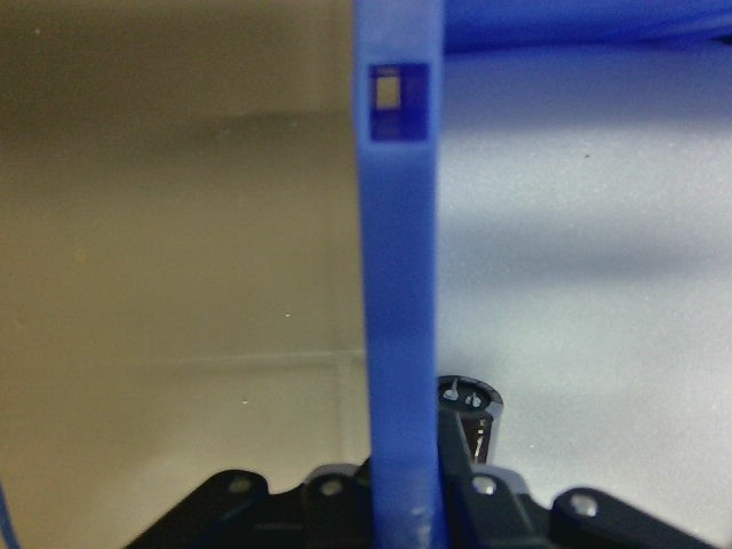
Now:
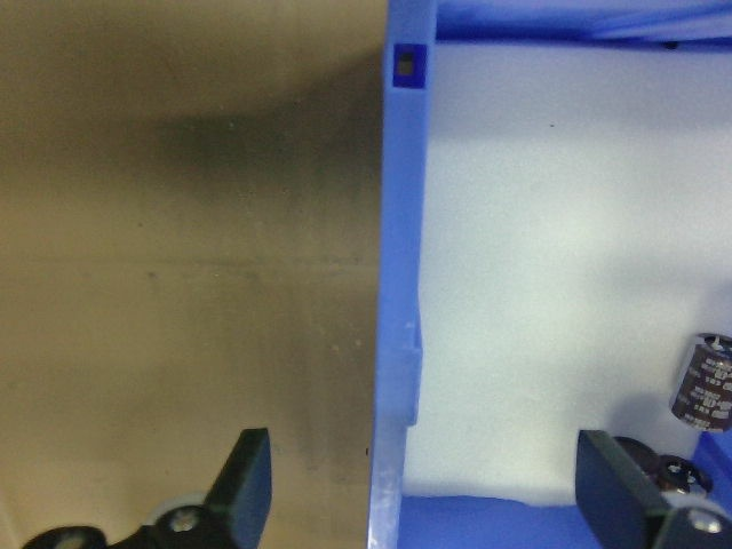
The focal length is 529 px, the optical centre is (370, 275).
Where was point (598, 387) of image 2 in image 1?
out of view
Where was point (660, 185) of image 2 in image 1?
out of view
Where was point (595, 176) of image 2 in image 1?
out of view
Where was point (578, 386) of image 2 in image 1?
out of view
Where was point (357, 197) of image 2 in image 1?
out of view
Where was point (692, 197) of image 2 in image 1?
out of view
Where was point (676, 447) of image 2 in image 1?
out of view
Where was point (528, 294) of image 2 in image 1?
out of view
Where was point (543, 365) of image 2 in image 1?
out of view
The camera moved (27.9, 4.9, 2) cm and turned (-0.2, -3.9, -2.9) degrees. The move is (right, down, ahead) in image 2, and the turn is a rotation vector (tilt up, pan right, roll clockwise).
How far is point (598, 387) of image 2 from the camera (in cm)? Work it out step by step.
Match in image 1: out of view, so can't triangulate
Depth by eye ≈ 31.5 cm
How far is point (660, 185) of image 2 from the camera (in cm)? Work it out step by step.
Match in image 1: out of view, so can't triangulate
Depth by eye ≈ 27.0 cm
